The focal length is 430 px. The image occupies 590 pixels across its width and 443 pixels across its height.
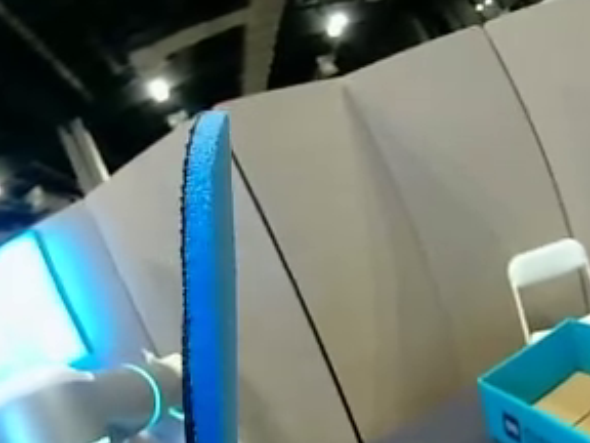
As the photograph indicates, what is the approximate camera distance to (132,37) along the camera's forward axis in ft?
14.566

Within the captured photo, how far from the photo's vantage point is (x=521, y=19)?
180.8 cm

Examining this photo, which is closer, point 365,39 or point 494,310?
point 494,310

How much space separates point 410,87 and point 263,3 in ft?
11.463

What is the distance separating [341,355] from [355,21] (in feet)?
15.532

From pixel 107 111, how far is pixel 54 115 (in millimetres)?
677

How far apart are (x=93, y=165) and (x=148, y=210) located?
11.294ft

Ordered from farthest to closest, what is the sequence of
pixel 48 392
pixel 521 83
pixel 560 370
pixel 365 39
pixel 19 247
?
pixel 365 39, pixel 521 83, pixel 19 247, pixel 560 370, pixel 48 392

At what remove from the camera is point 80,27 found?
152.35 inches

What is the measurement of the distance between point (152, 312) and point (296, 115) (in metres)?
1.123

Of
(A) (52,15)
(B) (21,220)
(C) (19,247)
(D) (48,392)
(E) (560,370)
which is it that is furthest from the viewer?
(B) (21,220)

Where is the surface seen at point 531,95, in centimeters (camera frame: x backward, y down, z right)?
(-188.2, -69.1, 118.7)

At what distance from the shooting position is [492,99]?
6.370 feet

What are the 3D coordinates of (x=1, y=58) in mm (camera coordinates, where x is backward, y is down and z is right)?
(-3505, -1901, -2859)

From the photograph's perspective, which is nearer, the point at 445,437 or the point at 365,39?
the point at 445,437

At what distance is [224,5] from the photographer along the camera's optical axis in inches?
182.44

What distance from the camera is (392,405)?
1834 mm

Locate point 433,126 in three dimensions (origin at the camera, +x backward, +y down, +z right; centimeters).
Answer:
(-200.9, -48.5, 67.4)

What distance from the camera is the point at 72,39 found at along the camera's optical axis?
3.955 meters

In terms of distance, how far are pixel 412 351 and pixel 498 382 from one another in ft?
3.906

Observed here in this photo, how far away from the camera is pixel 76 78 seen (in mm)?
4473

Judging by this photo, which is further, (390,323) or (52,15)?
(52,15)

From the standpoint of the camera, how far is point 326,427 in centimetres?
173.0
